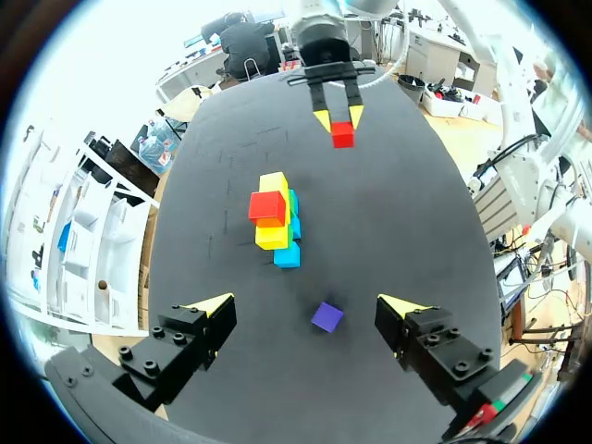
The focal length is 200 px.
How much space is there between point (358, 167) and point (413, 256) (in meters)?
0.18

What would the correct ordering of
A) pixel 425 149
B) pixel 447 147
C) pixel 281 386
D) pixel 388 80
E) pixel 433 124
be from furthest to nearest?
1. pixel 433 124
2. pixel 447 147
3. pixel 388 80
4. pixel 425 149
5. pixel 281 386

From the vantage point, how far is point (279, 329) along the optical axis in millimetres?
249

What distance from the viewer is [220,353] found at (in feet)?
0.80

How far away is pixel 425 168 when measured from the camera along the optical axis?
304 mm

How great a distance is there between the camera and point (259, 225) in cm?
20.2

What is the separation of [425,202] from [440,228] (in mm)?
51

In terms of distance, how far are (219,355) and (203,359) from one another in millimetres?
257

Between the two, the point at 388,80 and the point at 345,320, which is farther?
the point at 388,80

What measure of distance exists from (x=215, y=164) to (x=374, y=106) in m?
0.41

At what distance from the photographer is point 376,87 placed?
42.7 cm

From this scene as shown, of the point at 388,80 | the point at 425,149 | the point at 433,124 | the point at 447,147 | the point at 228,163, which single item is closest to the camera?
the point at 425,149

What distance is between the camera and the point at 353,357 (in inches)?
8.54

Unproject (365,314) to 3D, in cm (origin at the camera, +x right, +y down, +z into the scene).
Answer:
(8.3, 12.1, 23.8)

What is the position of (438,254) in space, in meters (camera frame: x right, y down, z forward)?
(0.206, 0.044, 0.246)

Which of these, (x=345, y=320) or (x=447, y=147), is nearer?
(x=345, y=320)

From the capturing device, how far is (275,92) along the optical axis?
48.9 cm

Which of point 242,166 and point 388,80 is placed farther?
point 388,80

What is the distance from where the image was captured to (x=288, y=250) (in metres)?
0.26

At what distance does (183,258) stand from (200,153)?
0.922 ft

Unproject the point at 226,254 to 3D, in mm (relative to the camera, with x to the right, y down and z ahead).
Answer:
(-133, 49, 309)

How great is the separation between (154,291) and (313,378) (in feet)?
1.15

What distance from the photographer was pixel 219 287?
0.947 ft
